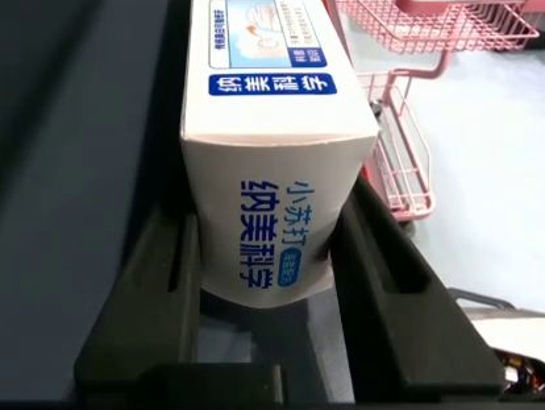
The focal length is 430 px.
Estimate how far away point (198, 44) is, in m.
0.107
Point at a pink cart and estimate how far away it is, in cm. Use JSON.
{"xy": [439, 8], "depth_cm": 74.9}
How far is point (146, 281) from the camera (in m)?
0.081
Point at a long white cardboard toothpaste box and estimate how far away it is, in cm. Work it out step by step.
Position in the image: (278, 124)
Endpoints: (182, 121), (374, 121)
Size in the image = 374 − 182 = 192 px
True size ≈ 3.8 cm
Depth = focal length × true size / size in the image = 430 × 3.8 / 192 = 8.5 cm
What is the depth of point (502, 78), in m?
1.811
